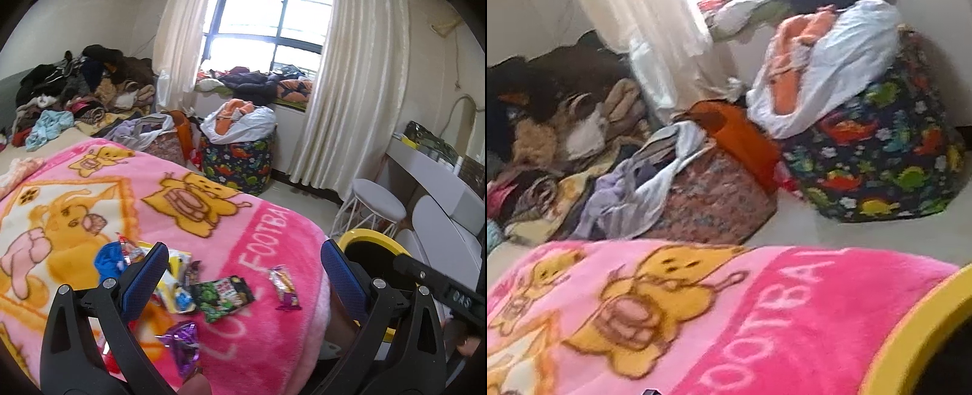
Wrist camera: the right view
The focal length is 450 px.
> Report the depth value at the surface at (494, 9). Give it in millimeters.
2318 millimeters
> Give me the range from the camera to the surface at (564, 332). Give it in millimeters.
504 millimeters
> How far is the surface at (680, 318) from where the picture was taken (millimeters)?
416 millimeters
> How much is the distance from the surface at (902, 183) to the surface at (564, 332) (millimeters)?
967 millimeters
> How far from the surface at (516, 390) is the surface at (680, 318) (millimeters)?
236 millimeters
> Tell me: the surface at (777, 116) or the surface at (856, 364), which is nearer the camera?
the surface at (856, 364)
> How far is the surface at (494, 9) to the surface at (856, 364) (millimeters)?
2887 millimeters
